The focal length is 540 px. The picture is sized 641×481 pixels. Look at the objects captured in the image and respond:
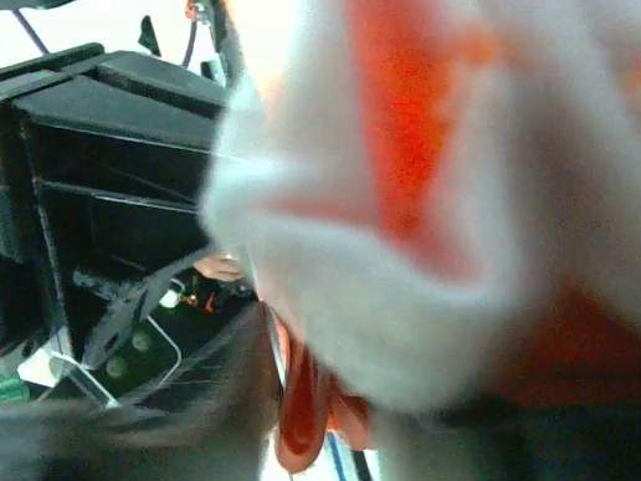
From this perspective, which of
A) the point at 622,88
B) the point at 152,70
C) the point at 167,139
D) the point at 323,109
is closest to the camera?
the point at 622,88

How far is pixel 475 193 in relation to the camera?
79 mm

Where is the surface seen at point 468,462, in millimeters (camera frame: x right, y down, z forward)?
(12, 18, 43)

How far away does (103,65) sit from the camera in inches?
6.41

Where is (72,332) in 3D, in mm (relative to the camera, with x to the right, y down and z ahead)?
(-84, 31, 181)

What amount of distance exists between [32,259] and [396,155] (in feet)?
0.42

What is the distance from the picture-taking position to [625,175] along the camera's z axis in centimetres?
6.8

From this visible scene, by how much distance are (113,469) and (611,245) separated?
2.52 inches

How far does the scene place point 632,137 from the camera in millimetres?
68

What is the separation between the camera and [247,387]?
85 mm

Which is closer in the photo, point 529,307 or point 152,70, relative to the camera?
point 529,307

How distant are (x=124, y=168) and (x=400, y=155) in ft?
0.33

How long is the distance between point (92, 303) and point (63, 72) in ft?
0.25

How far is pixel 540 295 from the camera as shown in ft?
0.24

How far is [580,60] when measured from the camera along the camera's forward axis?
71 mm

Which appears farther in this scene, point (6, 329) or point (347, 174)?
point (6, 329)

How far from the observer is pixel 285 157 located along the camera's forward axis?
0.299 feet

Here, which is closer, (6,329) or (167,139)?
(167,139)

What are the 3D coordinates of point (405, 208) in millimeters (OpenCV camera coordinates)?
(13, -5, 83)

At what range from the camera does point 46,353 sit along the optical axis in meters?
0.19

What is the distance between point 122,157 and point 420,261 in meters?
0.11

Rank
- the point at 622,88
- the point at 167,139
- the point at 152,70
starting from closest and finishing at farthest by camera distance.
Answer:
the point at 622,88, the point at 167,139, the point at 152,70
